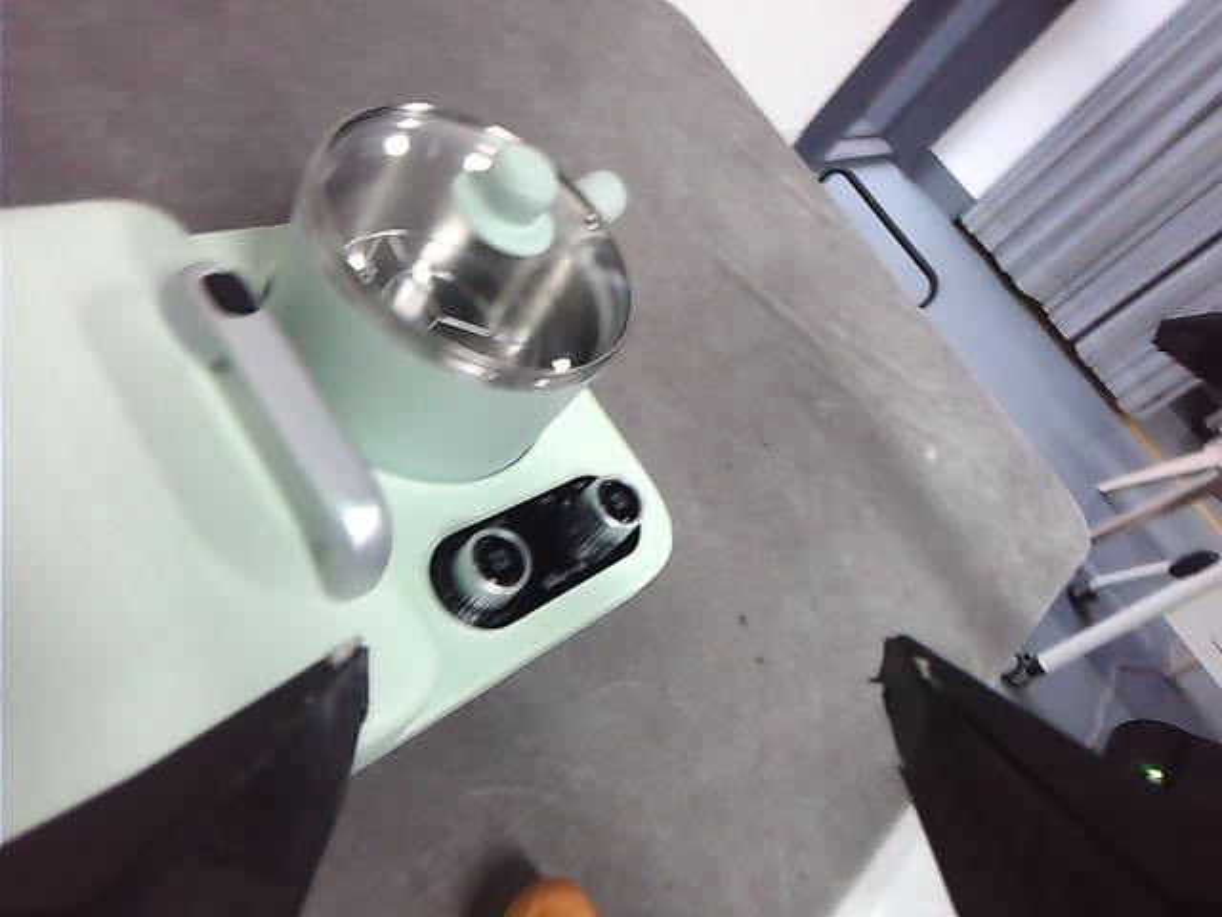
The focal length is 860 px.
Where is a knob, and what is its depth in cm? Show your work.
Position in the image: (493, 558)
Endpoints: (459, 599), (519, 539)
Apparent size = sqrt((519 - 459)**2 + (599 - 539)**2) = 85 px
True size ~ 3.9 cm
Distance = focal length * true size / apparent size = 860 * 3.9 / 85 = 39.5 cm
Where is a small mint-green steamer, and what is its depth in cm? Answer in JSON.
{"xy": [451, 224], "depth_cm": 38.6}
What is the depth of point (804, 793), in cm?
51.5
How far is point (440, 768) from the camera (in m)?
0.408
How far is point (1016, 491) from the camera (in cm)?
84.9
